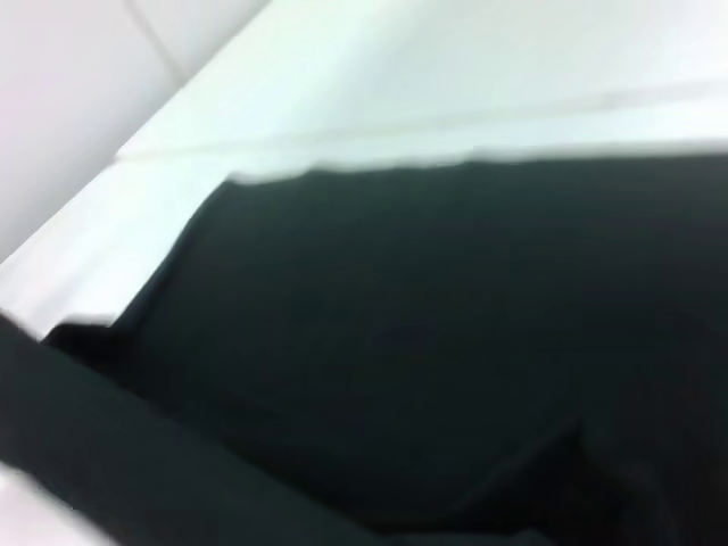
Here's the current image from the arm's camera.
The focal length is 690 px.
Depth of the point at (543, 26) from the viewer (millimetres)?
632 millimeters
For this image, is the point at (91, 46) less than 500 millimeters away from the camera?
no
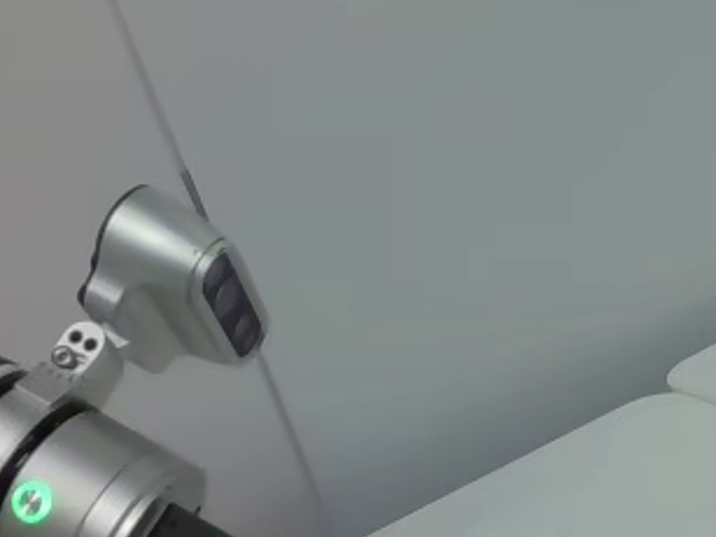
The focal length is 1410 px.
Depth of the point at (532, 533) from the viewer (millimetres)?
718 millimeters
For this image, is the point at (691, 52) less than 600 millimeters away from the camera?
no
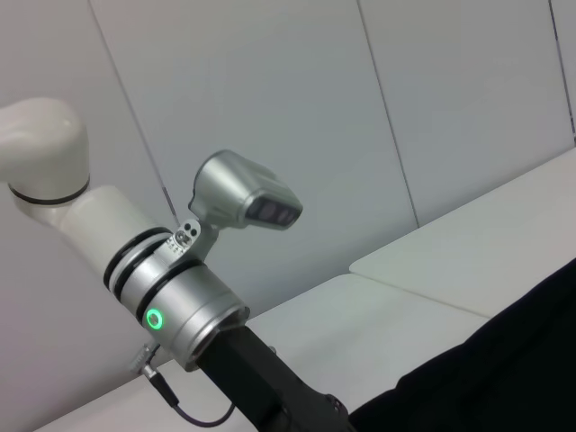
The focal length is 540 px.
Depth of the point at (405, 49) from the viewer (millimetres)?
903 millimeters
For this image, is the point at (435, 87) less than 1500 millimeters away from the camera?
yes
